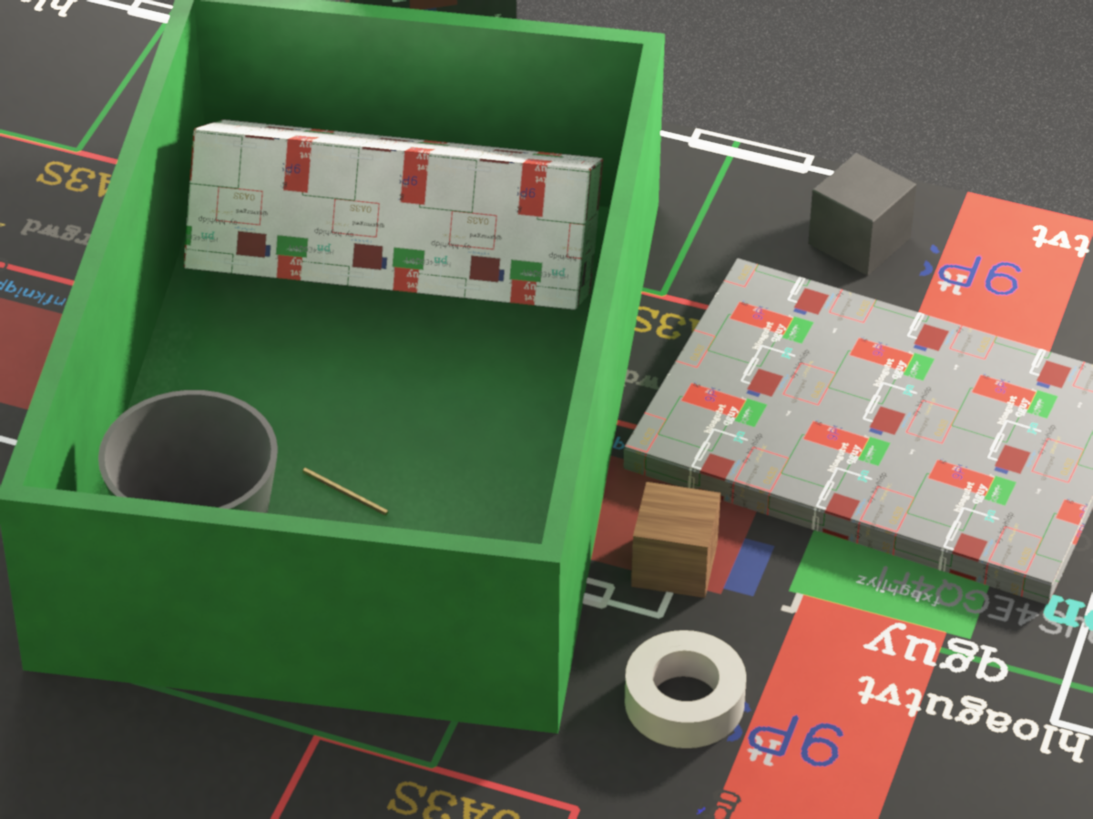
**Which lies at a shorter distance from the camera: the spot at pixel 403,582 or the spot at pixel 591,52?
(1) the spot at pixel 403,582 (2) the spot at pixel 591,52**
(1) the spot at pixel 403,582

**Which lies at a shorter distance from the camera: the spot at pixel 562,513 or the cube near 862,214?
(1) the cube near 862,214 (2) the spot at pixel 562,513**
(2) the spot at pixel 562,513

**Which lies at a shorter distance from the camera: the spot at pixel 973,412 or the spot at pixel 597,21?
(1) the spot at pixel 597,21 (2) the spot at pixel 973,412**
(2) the spot at pixel 973,412

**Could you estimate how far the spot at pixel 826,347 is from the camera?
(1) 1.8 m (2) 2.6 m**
(1) 1.8 m

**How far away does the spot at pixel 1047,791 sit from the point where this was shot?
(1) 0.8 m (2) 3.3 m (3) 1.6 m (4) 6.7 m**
(3) 1.6 m

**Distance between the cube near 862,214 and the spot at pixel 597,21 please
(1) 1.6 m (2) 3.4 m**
(1) 1.6 m

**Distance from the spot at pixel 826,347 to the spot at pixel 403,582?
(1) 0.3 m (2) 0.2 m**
(1) 0.3 m

